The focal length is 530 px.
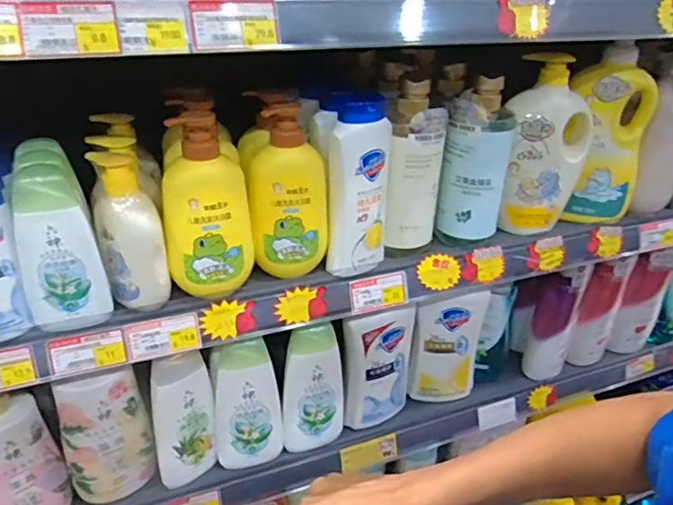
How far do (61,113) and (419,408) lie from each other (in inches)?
26.59

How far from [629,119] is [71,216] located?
0.703 metres

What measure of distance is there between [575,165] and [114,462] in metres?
0.696

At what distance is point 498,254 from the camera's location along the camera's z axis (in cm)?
69.3

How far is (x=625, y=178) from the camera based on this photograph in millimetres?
736

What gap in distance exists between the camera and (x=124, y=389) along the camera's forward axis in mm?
626

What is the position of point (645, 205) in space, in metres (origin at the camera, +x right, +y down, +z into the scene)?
(0.455, -0.069, 0.784)

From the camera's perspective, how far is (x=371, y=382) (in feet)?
2.507

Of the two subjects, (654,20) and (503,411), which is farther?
(503,411)

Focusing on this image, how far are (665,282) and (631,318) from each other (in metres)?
0.082

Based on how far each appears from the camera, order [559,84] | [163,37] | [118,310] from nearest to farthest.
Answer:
[163,37] < [118,310] < [559,84]

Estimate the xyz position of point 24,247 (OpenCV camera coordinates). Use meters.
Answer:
(-0.279, -0.004, 0.476)

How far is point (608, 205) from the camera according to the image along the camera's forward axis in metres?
0.745

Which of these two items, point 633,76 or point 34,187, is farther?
point 633,76

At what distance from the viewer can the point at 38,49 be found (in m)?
0.385

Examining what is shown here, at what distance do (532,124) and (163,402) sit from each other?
1.865 feet

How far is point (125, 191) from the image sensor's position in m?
0.505

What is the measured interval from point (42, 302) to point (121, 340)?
0.082 meters

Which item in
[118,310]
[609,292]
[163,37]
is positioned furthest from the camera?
[609,292]

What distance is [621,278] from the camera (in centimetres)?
85.2

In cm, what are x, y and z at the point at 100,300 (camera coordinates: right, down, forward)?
(-23.4, 4.7, 52.7)

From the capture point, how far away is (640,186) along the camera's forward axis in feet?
2.513

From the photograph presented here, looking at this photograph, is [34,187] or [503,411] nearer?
[34,187]
